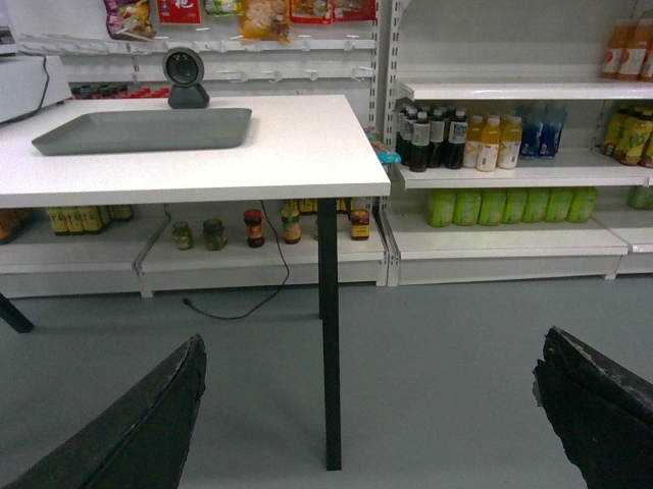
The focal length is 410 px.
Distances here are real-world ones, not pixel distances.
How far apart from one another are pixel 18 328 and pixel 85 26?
1.066m

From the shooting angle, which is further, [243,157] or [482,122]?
[482,122]

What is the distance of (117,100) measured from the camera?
43.51 inches

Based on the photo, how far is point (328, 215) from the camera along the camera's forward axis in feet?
2.622

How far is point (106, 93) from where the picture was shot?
4.689 ft

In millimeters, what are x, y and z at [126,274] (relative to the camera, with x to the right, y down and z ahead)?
(-760, 82, 1492)

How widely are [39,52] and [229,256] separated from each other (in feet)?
3.172

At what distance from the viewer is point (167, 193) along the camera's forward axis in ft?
1.821

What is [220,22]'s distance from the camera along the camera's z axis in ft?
4.727

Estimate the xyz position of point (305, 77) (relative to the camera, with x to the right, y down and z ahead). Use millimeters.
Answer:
(-107, -666, 1553)

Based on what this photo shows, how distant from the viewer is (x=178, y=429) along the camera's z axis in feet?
0.278

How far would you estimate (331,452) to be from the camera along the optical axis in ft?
3.140

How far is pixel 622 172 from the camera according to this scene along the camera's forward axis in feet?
4.932

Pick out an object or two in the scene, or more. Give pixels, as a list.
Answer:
- silver tray (144,131)
- white shelf (510,91)
- checkout (256,164)

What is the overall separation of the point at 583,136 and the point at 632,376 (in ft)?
6.541

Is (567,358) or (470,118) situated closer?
(567,358)

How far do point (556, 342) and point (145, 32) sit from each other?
167.2 centimetres

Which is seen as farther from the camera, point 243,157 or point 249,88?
point 249,88
